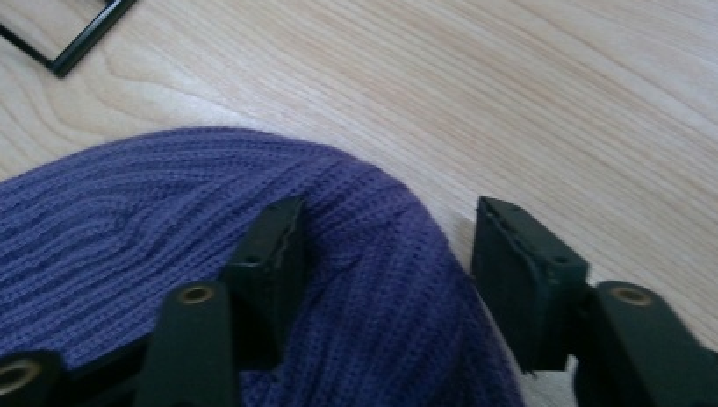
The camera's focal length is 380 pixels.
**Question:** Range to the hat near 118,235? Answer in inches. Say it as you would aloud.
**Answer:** four inches

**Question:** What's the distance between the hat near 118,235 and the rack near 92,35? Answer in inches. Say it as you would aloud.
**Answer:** three inches

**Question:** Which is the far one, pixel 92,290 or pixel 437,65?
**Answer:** pixel 437,65

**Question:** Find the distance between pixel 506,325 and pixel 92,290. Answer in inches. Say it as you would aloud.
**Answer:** four inches

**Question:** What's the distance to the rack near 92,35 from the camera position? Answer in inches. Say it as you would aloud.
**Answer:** six inches

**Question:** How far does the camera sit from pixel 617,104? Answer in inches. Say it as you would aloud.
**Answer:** five inches

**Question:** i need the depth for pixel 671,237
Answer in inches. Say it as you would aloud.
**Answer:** four inches

